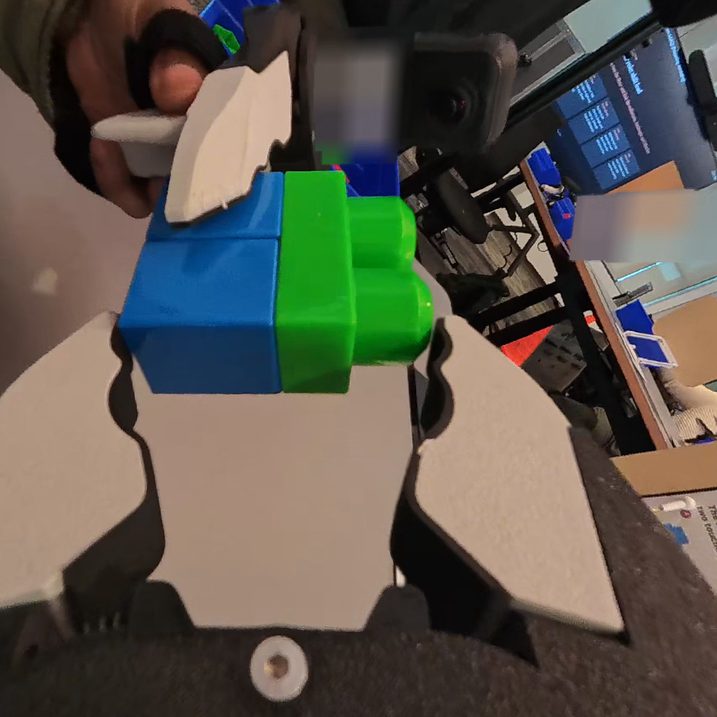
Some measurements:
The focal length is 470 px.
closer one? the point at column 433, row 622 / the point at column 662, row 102 The point at column 433, row 622 is nearer the lens.
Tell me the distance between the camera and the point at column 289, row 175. Around 13.9 centimetres.
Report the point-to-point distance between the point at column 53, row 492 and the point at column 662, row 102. I'd say 498.3 centimetres.
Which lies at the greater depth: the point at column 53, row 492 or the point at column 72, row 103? The point at column 72, row 103 is the more distant one.
